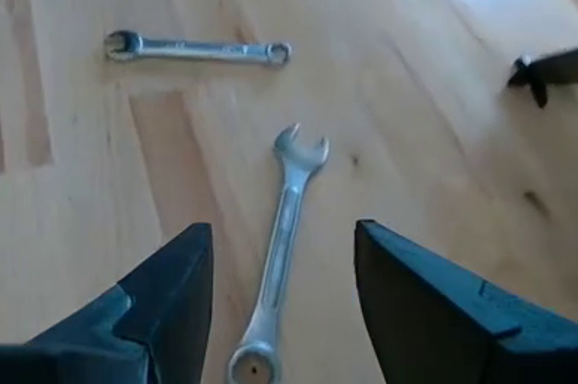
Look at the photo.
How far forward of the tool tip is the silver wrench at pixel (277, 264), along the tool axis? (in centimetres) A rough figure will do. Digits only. 10
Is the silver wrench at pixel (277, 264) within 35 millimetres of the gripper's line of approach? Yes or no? No.
